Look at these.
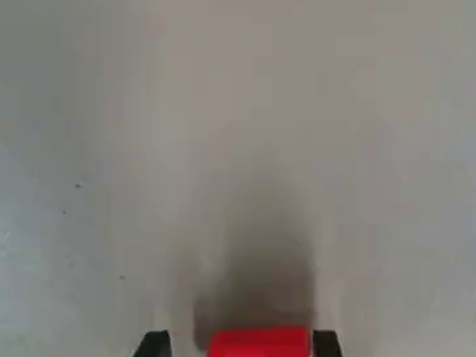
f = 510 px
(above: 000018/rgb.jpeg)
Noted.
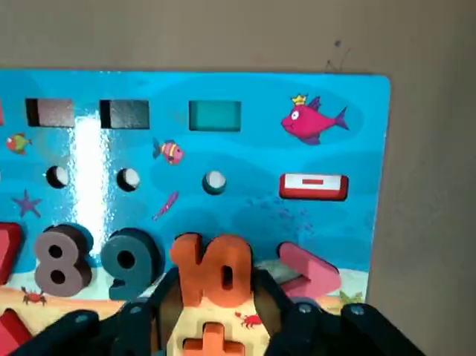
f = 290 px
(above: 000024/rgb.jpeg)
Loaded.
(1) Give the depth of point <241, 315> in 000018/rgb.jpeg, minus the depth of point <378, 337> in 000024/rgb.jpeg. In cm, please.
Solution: 8 cm
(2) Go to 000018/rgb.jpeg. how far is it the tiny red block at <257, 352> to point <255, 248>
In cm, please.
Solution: ~3 cm
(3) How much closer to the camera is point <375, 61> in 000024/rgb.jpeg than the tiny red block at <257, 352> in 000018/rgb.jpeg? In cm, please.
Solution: 2 cm
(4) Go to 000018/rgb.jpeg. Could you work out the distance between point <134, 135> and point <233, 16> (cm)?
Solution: ~5 cm
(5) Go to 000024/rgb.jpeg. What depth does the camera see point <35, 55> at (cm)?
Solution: ~14 cm
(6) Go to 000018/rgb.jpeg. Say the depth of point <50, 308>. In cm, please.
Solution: ~17 cm
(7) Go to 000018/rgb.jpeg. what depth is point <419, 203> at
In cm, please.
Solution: ~15 cm
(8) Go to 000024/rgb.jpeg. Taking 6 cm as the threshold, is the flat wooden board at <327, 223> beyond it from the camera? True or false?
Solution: true
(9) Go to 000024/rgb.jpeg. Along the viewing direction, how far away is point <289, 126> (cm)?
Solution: ~14 cm
